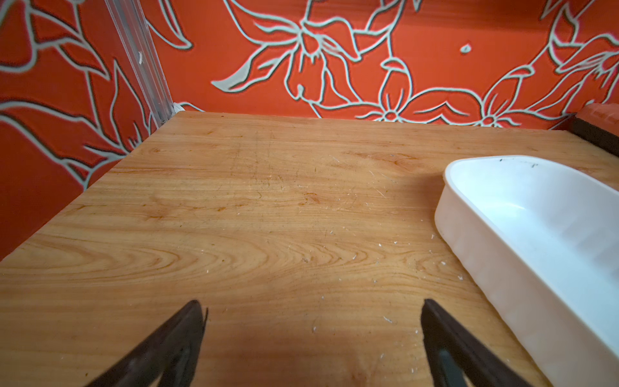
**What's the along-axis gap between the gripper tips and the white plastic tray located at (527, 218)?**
roughly 0.163 m

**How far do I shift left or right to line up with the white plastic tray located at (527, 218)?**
right by 0.268 m

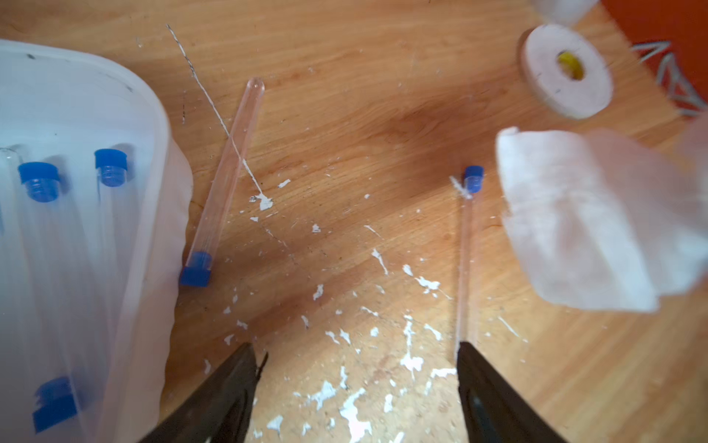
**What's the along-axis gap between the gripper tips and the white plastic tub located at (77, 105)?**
roughly 0.103 m

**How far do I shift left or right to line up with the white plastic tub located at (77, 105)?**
left by 0.174 m

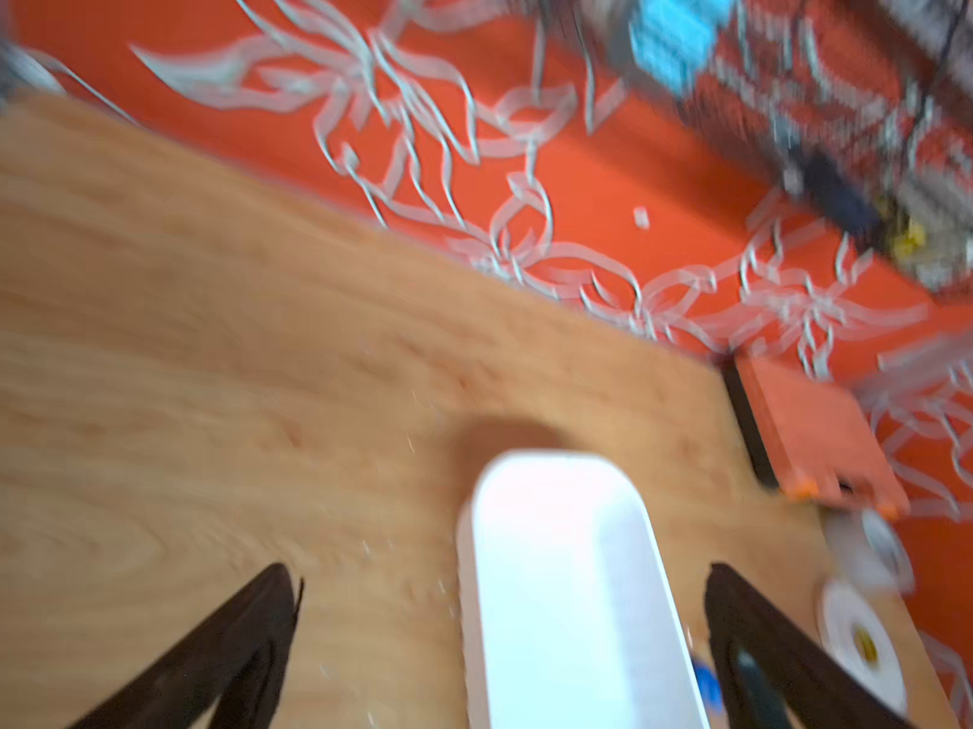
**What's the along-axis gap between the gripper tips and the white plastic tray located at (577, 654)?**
roughly 0.129 m

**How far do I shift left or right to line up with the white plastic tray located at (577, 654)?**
right by 0.061 m

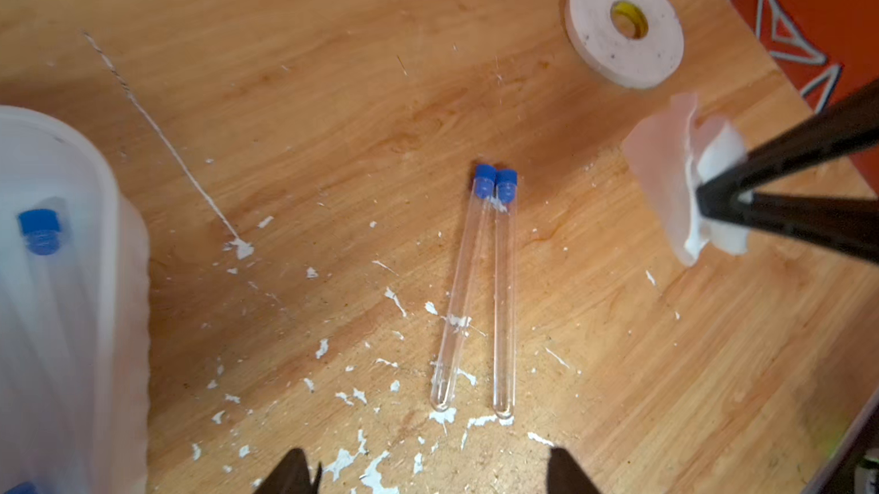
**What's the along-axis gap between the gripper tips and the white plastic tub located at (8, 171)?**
roughly 0.134 m

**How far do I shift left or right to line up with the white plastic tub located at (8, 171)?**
left by 0.220 m

